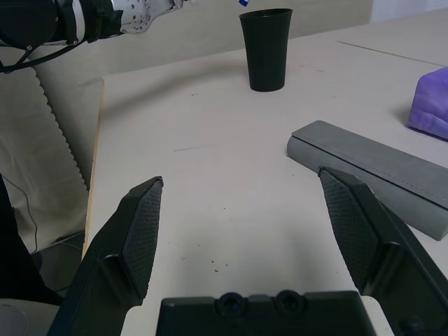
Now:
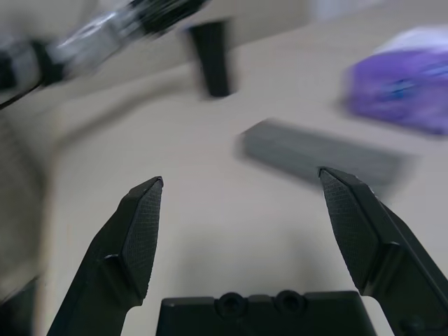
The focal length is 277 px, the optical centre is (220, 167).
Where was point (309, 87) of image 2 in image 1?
[364, 91]
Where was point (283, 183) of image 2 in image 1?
hidden
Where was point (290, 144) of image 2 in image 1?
[344, 151]
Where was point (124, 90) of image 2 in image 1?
[170, 71]
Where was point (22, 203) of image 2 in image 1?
[59, 166]
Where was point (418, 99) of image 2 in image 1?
out of view
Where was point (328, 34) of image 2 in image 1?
[389, 36]
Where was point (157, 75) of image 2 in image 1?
[204, 59]
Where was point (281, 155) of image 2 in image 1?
[333, 160]
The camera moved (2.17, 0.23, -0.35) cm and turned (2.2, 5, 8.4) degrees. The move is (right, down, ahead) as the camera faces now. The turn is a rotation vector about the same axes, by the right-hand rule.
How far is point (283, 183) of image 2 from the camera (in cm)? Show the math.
Match in image 1: hidden, so can't triangulate
Depth by eye ≈ 26.6 cm
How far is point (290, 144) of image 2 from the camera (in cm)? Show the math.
Match in image 1: (344, 151)
Lens distortion: small
Without the rotation = (344, 151) rotated by (-2.2, -5, -8.4) degrees = (313, 146)
Parallax in x = 313 − 290 = 23 px
Pixels from centre = 313 − 220 = 93 px
Depth = (focal length × move right − pixels from centre × move ahead) / parallax = (277 × 2.17 − 93 × (-0.35)) / 23 = (601.09 − (-32.55)) / 23 = 633.64 / 23 = 27.5 cm
